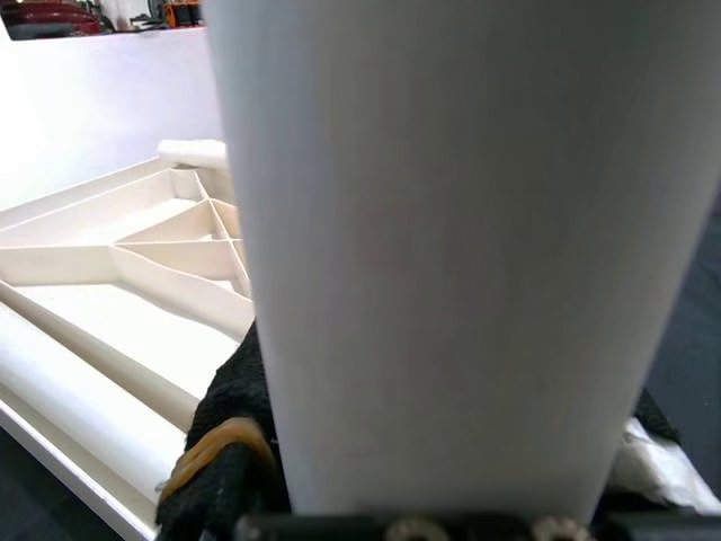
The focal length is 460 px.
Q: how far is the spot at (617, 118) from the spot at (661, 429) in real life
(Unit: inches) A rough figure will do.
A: Close to 2 inches.
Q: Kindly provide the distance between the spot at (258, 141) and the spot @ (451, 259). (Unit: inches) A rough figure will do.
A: Close to 1 inch.
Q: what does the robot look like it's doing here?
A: It seems to be holding or handling a smooth, pale part right in front of the camera, possibly for an assembly job.
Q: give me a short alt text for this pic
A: Close-up wrist-camera view of a pale tapered object blocking much of the frame, with a ribbed white part to the left.
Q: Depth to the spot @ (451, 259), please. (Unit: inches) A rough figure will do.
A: 2 inches or so.
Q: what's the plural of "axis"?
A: The plural of "axis" is "axes".
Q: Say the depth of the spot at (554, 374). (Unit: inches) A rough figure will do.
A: Its depth is about 2 inches.
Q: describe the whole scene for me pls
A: A large, smooth, pale tapered object fills the middle of the view, with black textured gripper fingers partly visible behind it, one with a tan band around it. On the left is a white piece with raised ribs and a long rounded section, sitting on a dark surface. A white wall or panel stands behind it, with some red and orange clutter at the top left.
